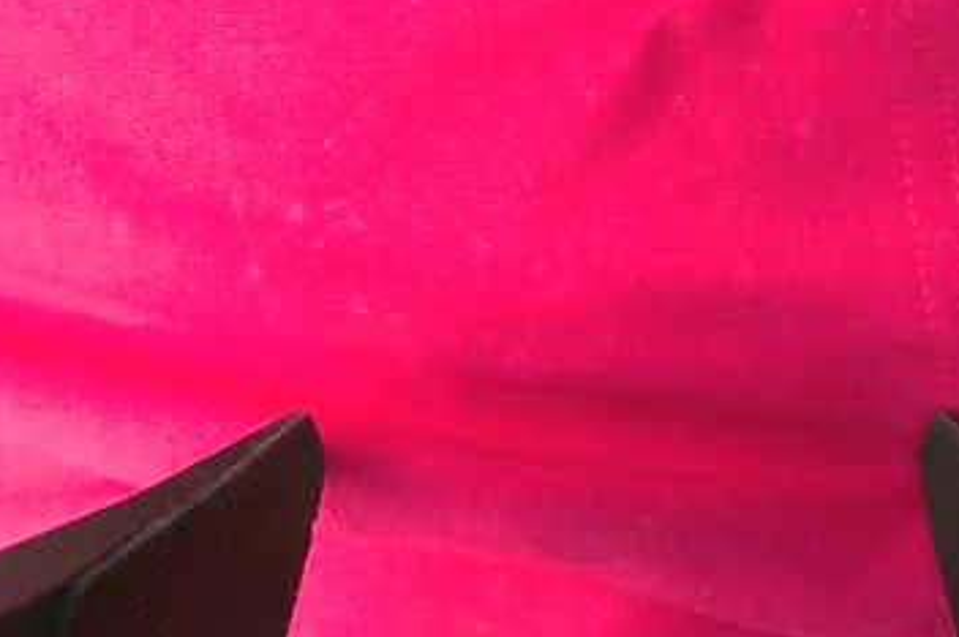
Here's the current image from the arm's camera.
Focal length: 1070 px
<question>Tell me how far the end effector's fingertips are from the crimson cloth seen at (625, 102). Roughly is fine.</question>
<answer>2 inches</answer>
